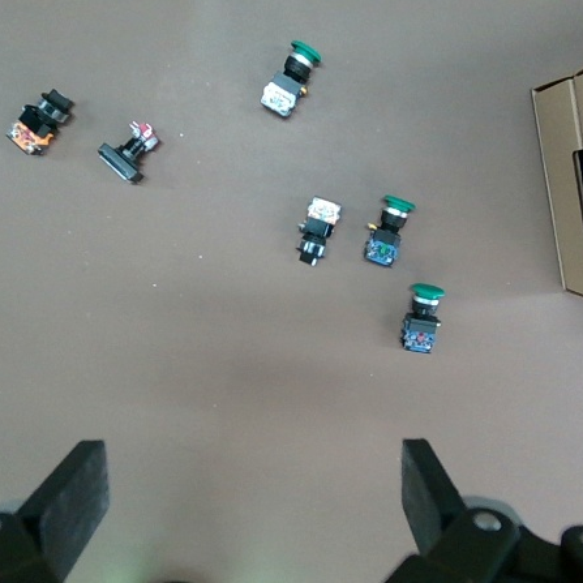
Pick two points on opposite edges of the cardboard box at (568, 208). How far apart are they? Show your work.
Actual size ≈ 24.2 cm
Endpoints: (566, 287), (573, 76)
Size in the image = √((573 − 566)² + (287 − 76)²) = 211 px
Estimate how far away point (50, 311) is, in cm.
63.0
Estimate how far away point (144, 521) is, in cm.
67.0
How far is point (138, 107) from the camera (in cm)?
59.0
